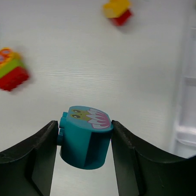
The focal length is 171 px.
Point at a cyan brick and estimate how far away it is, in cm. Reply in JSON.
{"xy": [85, 143], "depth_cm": 11.9}
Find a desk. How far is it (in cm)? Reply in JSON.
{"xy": [76, 62], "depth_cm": 34.8}
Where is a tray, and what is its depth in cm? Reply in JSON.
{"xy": [195, 80], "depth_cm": 26.9}
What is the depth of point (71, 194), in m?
0.323
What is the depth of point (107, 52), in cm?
33.3
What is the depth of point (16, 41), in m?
0.395
